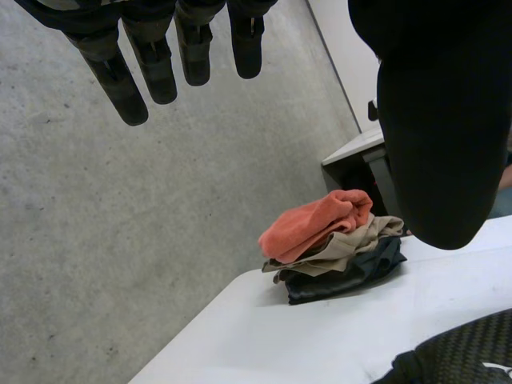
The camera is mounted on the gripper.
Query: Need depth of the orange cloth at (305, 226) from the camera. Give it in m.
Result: The orange cloth at (305, 226) sits about 0.586 meters away.
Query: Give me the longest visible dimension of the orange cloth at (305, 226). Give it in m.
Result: My estimate is 0.240 meters.
